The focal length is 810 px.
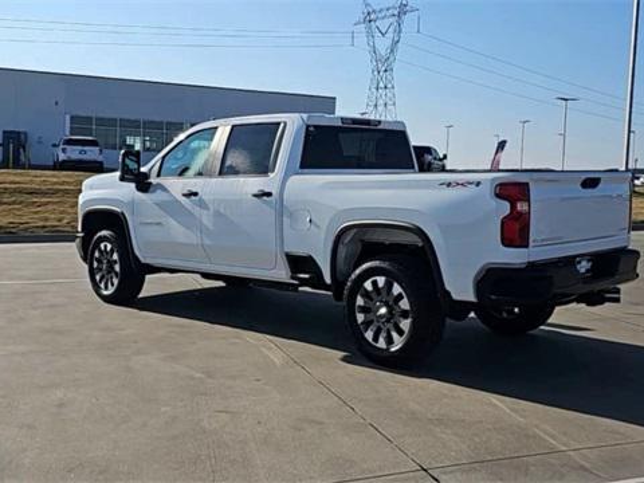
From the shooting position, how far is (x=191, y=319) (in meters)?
8.30

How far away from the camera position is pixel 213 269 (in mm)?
7974

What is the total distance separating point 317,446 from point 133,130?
2047 inches

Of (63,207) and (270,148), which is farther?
(63,207)

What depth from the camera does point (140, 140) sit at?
54464mm

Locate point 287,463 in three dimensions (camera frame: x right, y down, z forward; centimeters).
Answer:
(-18, 119, 435)

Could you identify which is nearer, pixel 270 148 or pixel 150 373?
pixel 150 373

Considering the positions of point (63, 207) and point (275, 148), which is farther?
point (63, 207)

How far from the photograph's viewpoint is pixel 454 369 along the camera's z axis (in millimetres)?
6397

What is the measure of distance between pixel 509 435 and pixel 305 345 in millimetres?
2669

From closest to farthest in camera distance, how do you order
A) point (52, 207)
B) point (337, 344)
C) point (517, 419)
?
point (517, 419), point (337, 344), point (52, 207)

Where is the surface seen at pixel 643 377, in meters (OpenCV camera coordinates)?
(2.53, 1.07, 6.26)

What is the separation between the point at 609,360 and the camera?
6.84 meters

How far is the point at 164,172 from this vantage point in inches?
340

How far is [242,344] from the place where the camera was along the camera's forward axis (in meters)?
7.17

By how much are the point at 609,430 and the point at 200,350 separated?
11.2 feet

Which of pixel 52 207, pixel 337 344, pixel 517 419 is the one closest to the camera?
pixel 517 419

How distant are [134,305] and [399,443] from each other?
515cm

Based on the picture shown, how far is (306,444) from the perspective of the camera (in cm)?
463

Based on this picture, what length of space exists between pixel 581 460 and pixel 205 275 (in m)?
4.76

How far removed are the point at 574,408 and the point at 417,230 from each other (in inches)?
66.3

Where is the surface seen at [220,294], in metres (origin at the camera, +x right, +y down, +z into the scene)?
(-1.24, 0.65, 9.98)

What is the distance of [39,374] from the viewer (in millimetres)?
6045
